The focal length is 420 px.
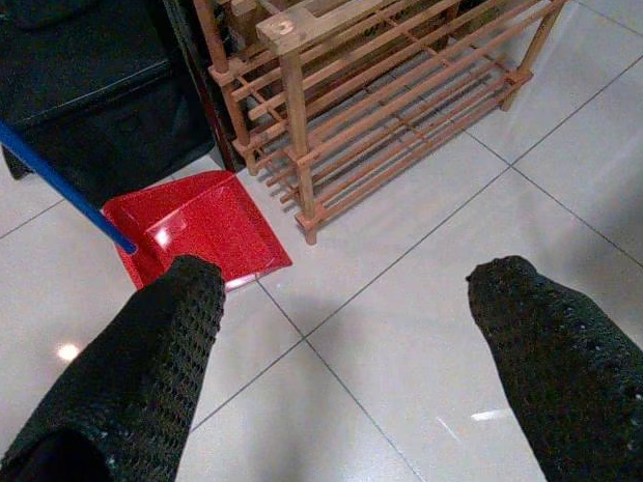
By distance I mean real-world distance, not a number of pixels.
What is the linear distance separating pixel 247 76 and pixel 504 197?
533 millimetres

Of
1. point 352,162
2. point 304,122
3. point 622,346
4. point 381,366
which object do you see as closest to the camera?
point 622,346

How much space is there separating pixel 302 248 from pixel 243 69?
1.099 ft

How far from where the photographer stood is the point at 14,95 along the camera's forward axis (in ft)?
2.21

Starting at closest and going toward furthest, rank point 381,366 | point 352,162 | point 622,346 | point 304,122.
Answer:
point 622,346
point 304,122
point 381,366
point 352,162

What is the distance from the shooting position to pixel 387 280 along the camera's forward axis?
30.19 inches

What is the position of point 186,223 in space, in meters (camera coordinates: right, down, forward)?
(-0.267, -0.035, 0.830)

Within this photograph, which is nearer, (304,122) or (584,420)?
(584,420)

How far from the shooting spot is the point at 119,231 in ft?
2.19

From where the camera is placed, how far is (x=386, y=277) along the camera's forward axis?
0.77 metres

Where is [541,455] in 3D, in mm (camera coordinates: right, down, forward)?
(40, 39, 76)

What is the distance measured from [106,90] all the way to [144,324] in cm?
73.2

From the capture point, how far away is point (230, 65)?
61.5 centimetres

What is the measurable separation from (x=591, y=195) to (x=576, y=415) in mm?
901

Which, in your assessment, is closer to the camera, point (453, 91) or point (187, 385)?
point (187, 385)

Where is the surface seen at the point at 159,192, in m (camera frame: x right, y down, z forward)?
(-0.316, -0.095, 0.816)

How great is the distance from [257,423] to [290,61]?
0.54m

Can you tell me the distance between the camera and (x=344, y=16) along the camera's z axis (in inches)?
15.77

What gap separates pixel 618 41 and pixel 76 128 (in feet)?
3.82

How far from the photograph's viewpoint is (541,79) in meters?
0.94

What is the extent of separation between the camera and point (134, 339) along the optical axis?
2.64 inches

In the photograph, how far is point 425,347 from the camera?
0.71 m

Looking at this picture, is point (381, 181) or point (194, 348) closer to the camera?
point (194, 348)
